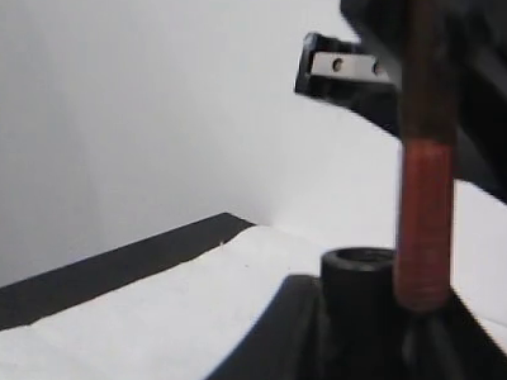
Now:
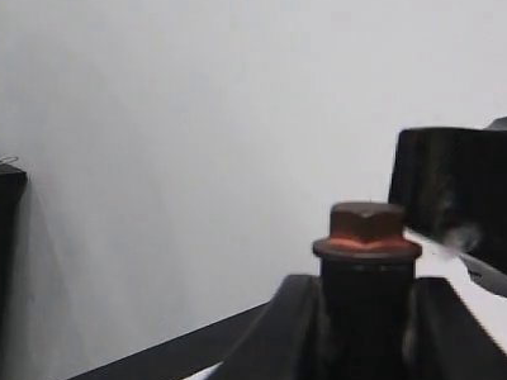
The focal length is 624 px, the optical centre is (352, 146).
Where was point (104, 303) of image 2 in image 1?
[8, 226]
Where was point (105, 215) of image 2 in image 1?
[7, 134]
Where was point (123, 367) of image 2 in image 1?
[20, 290]
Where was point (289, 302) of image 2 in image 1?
on the gripper
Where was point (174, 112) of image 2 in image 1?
[82, 24]
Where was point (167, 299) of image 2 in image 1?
[77, 223]
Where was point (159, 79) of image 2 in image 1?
out of view
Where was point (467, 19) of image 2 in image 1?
out of view
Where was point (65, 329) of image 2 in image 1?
out of view
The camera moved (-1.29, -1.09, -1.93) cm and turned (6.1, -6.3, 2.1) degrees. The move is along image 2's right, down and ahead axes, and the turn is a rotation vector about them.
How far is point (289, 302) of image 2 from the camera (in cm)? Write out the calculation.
Same point in image 1: it moves with the camera, so can't triangulate
Depth by eye ≈ 10.2 cm
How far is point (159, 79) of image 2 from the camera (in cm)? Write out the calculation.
Same point in image 1: out of view, so can't triangulate
Depth by eye ≈ 101.5 cm
